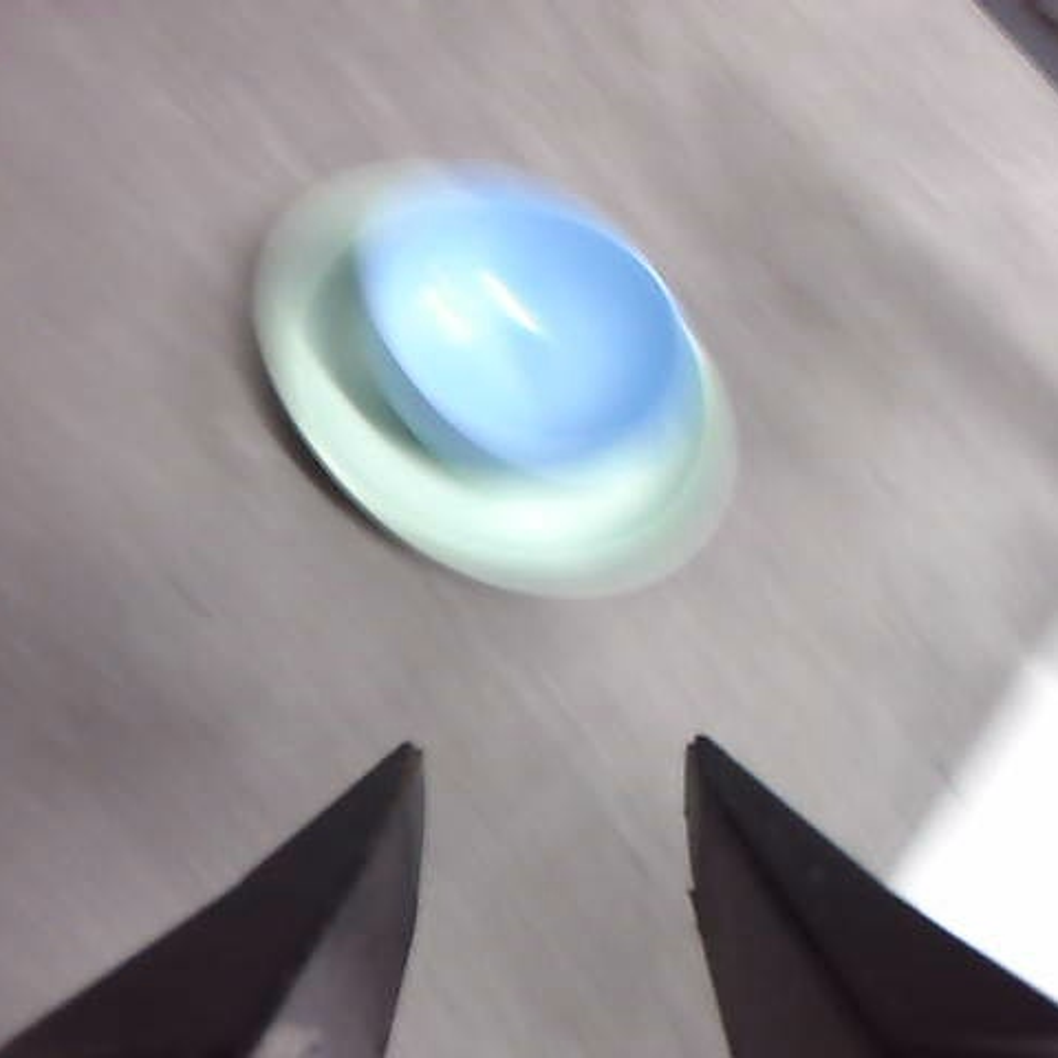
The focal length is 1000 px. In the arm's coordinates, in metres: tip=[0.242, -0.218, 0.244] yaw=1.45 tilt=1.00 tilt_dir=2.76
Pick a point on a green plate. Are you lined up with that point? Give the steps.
Green plate: at (598, 530)
Where the gripper would land, going straight down: (284, 1028)
Gap right in the picture ≈ 0.103 m
Gap up in the picture ≈ 0.196 m
Picture right, in the arm's axes = (cos(yaw), sin(yaw)) = (cos(1.45), sin(1.45)) = (0.121, 0.993)
Picture up, in the arm's axes = (-sin(yaw), cos(yaw)) = (-0.993, 0.121)
Move = gap right × picture right + gap up × picture up = 0.103 × (0.121, 0.993) + 0.196 × (-0.993, 0.121) = (-0.182, 0.126) m
Goal = tip + move = (0.242, -0.218) + (-0.182, 0.126) = (0.060, -0.092) m
Distance to move = √((-0.182)² + 0.126²) = 0.221 m
Lined up (within 0.02 m)? 0.221 ≥ 0.02, so no
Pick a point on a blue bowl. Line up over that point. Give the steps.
Blue bowl: at (534, 351)
Where the gripper would land, going straight down: (284, 1028)
Gap right in the picture ≈ 0.067 m
Gap up in the picture ≈ 0.275 m
Picture right, in the arm's axes = (cos(yaw), sin(yaw)) = (cos(1.45), sin(1.45)) = (0.121, 0.993)
Picture up, in the arm's axes = (-sin(yaw), cos(yaw)) = (-0.993, 0.121)
Move = gap right × picture right + gap up × picture up = 0.067 × (0.121, 0.993) + 0.275 × (-0.993, 0.121) = (-0.265, 0.100) m
Goal = tip + move = (0.242, -0.218) + (-0.265, 0.100) = (-0.023, -0.118) m
Distance to move = √((-0.265)² + 0.100²) = 0.283 m
Lined up to begin with (within 0.02 m)? 0.283 ≥ 0.02, so no
